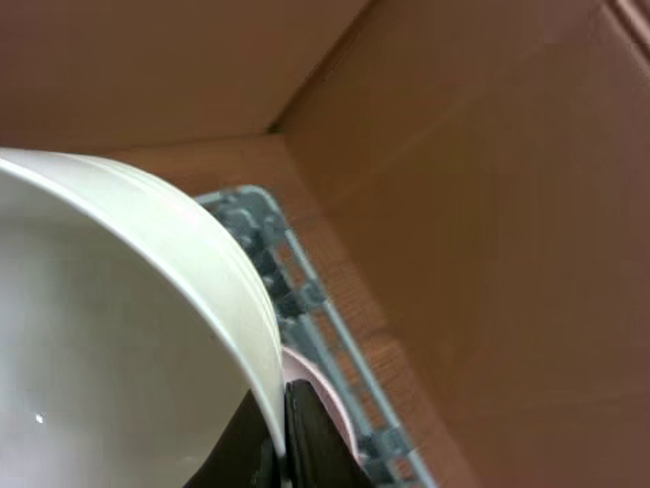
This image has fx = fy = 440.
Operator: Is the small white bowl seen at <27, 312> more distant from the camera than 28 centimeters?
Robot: Nope
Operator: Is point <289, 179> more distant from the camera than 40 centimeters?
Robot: Yep
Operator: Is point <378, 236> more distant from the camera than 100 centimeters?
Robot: Nope
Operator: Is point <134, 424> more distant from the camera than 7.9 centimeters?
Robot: Yep
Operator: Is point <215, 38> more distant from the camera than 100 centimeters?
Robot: Nope
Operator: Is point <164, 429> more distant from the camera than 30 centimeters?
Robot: Nope
